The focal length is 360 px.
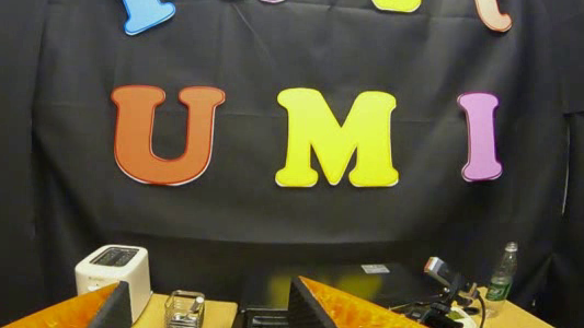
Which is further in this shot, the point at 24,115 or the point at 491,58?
the point at 491,58

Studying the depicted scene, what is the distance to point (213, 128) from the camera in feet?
2.812

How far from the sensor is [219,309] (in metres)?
0.724

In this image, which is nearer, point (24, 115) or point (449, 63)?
point (24, 115)

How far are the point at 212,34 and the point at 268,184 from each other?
47.8cm

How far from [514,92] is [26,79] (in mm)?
1410

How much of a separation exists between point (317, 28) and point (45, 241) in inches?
40.89

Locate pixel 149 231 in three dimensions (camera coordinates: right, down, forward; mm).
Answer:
(-349, 200, 815)

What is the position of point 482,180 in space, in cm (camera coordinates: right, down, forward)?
(56.0, 6.7, 91.2)

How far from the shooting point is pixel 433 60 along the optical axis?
927mm

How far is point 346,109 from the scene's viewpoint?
2.977 feet

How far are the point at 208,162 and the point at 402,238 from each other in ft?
1.817

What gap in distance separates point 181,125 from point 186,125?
14 millimetres

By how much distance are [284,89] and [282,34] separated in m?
0.178

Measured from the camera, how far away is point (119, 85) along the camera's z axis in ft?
2.703

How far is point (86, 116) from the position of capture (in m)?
0.795

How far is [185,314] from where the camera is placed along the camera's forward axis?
23.18 inches

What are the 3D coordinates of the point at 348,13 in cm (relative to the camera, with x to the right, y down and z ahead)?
(18.5, -48.5, 92.6)

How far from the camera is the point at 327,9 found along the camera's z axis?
91.7 cm

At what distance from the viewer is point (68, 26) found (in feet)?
2.504
